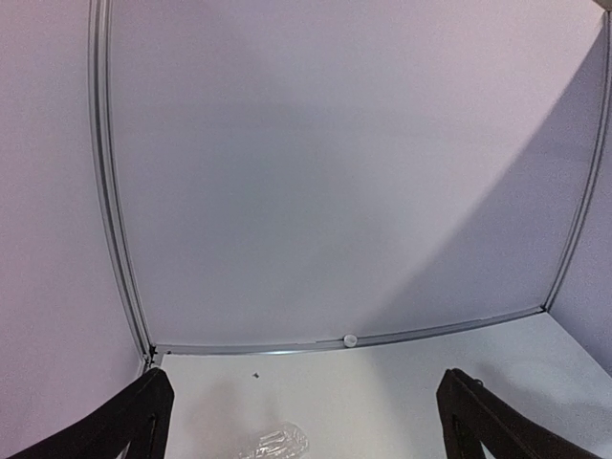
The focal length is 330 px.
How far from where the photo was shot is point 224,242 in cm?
61.1

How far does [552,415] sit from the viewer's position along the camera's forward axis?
0.476 m

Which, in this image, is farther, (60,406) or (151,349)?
(151,349)

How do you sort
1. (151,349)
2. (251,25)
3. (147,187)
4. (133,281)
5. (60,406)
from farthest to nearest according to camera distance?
(151,349) → (133,281) → (147,187) → (251,25) → (60,406)

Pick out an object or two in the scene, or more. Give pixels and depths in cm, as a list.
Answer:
- metal rail (430,332): 77.0 cm
- white cap (351,339): 74.0 cm

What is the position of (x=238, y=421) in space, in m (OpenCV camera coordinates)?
(-0.120, 0.361, 0.517)

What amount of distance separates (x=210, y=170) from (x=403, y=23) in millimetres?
437

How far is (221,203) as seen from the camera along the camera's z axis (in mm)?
581

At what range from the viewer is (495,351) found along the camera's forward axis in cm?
68.0

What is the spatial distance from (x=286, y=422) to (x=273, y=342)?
226 mm

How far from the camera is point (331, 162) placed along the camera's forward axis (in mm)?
579

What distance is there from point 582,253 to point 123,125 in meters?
1.210

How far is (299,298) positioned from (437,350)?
36.1 centimetres

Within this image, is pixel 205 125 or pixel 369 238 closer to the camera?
pixel 205 125

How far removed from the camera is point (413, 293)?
73.0cm

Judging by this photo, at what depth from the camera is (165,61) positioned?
465 mm

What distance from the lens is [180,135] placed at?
520 millimetres

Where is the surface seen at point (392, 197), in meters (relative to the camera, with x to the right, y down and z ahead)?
(0.175, -0.054, 0.624)
